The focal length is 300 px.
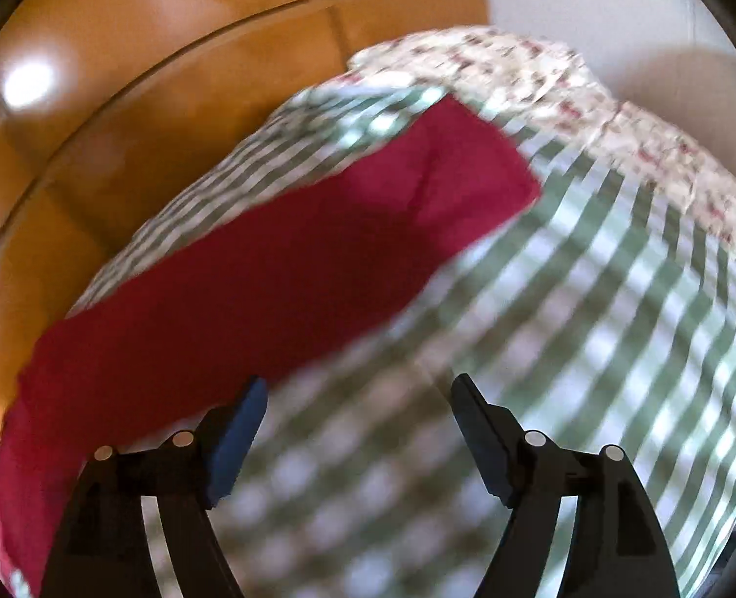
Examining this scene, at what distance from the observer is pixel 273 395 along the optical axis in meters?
0.141

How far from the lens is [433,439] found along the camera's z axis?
117 millimetres

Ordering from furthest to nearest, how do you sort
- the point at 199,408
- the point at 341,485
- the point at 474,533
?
1. the point at 199,408
2. the point at 341,485
3. the point at 474,533

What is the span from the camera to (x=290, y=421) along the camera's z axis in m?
0.132

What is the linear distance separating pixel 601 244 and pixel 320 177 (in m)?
0.207

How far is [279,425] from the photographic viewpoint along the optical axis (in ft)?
0.433

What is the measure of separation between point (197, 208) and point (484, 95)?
1.003 feet

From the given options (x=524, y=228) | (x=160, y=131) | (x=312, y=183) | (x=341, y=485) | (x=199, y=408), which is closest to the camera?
(x=341, y=485)

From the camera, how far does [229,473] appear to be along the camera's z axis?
74 millimetres

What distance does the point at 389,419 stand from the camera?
0.412ft

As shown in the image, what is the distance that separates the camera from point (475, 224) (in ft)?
0.564

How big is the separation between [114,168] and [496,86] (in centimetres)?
46.2

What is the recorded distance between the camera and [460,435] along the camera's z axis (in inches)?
4.57

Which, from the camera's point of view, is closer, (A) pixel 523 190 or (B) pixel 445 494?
(B) pixel 445 494

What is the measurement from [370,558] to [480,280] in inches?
5.69

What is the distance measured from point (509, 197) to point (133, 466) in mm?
232

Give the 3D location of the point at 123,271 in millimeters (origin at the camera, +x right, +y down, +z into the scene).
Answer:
(-232, -28, 220)

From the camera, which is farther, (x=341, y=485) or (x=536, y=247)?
(x=536, y=247)

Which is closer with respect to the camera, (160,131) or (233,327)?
(233,327)

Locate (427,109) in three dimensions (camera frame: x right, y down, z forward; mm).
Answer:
(54, -167, 227)

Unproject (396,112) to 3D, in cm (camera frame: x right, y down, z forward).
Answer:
(2.7, -17.2, 24.2)

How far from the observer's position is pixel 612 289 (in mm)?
134

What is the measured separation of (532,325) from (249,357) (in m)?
0.147
